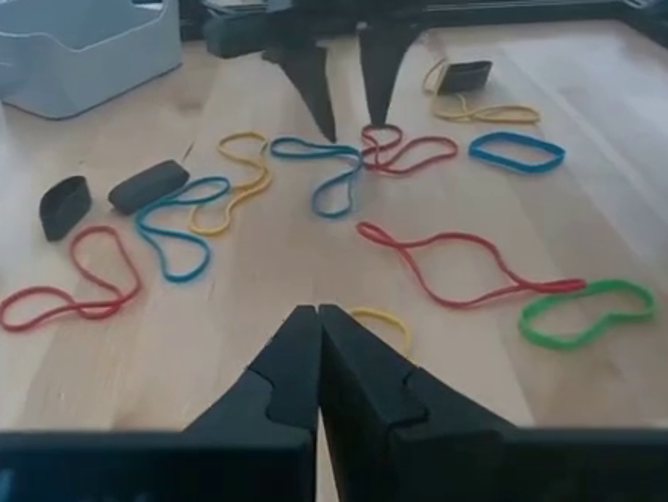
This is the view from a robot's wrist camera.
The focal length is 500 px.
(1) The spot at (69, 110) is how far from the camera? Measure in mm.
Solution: 441 mm.
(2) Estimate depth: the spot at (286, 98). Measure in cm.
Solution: 47.9 cm.
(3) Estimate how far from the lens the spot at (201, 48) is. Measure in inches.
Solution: 23.5 in.
